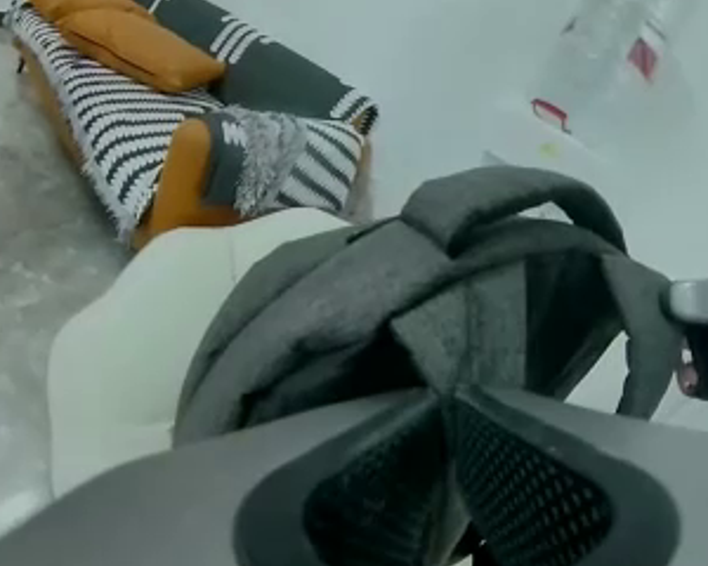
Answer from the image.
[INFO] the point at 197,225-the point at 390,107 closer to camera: point at 197,225
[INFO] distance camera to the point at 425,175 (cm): 105
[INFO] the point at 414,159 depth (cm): 105
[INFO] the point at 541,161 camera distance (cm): 60
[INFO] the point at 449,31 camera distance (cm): 86
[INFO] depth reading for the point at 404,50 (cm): 94
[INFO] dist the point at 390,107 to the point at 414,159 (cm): 19
